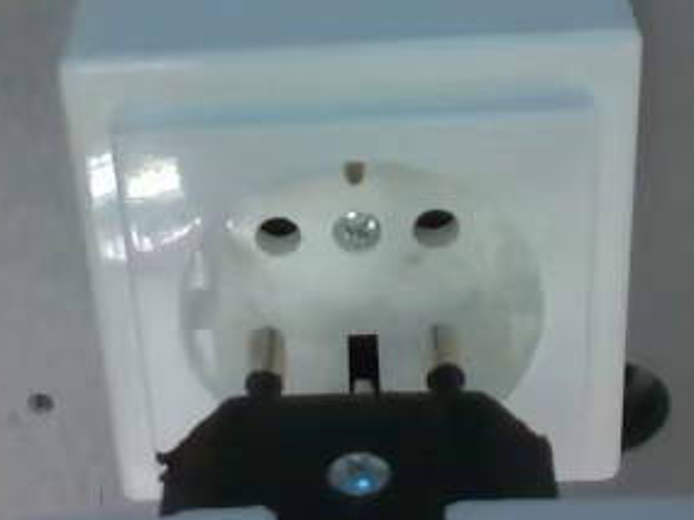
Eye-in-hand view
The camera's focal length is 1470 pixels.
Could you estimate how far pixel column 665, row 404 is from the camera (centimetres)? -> 23.8 cm
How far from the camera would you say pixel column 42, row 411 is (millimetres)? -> 236 mm
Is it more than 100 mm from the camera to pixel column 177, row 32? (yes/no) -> yes
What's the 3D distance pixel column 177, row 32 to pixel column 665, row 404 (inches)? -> 4.5 in
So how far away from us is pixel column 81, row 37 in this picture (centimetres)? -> 16.1 cm
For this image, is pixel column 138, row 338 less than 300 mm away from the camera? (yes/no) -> yes
